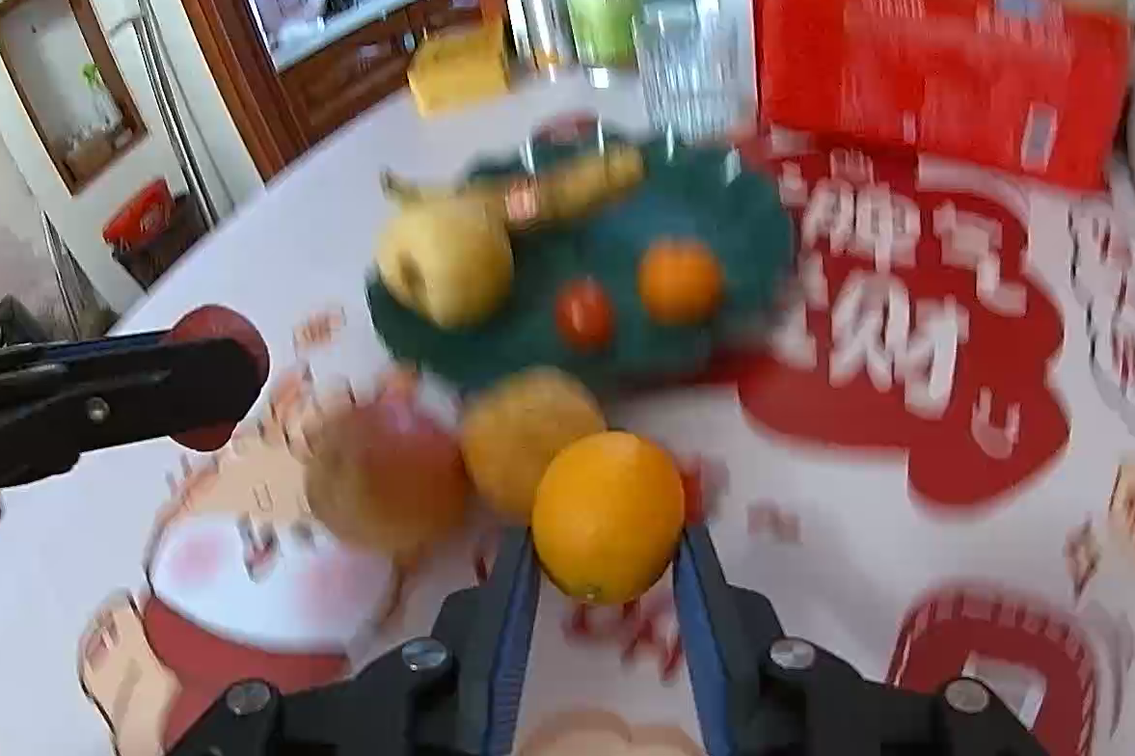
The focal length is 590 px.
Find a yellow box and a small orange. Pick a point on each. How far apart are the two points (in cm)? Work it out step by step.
Yellow box: at (455, 69), depth ≈ 52.2 cm
Small orange: at (680, 279), depth ≈ 26.7 cm
Difference in the image plane ≈ 33.0 cm
Depth difference = 52.2 − 26.7 = 25.5 cm
Total distance = √(difference in the image plane² + depth difference²) = √(33.0² + 25.5²) = 41.7 cm
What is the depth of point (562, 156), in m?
0.39
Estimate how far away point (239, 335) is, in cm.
11.5
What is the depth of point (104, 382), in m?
0.08
